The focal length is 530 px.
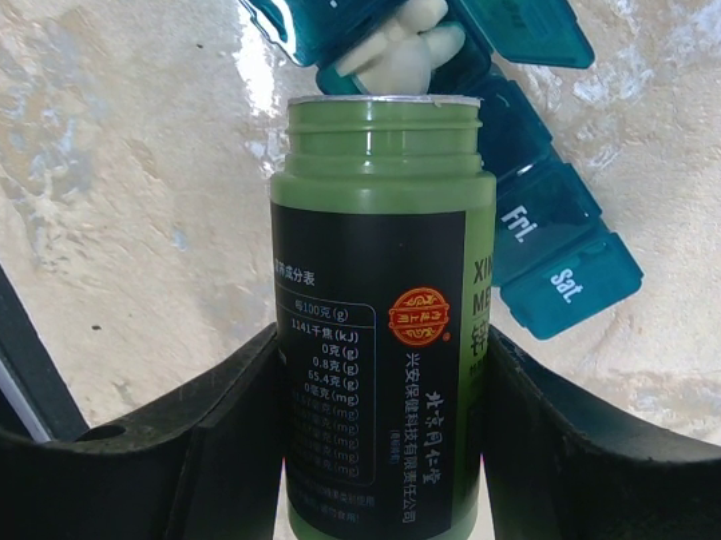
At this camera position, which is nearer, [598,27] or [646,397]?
[598,27]

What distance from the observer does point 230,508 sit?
86 millimetres

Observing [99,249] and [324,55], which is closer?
[324,55]

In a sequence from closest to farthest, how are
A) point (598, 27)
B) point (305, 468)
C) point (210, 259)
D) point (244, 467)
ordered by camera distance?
point (244, 467), point (305, 468), point (598, 27), point (210, 259)

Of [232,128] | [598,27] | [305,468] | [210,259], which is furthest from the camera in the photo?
[210,259]

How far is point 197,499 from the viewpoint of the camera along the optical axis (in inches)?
2.78

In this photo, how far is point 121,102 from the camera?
163 millimetres

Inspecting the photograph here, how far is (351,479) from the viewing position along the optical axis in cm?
10.9

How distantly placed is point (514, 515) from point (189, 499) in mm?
64

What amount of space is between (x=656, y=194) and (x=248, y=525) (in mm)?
154

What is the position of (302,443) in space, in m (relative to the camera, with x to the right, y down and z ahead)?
(-0.012, 0.037, 0.113)

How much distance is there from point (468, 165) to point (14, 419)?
10.28 inches

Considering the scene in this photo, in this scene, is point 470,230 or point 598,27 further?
point 598,27

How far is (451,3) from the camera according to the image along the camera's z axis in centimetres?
12.2

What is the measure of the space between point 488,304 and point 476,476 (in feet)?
0.138

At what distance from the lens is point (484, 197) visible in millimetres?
104

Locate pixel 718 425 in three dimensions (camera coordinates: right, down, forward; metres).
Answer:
(0.165, 0.072, 0.231)

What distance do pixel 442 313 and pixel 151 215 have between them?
124 millimetres

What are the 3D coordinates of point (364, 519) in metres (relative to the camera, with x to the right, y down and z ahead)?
(0.001, 0.052, 0.110)

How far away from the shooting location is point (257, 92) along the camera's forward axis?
15.8 centimetres

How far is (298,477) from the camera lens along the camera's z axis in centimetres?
11.8

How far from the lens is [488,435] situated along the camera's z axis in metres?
0.123
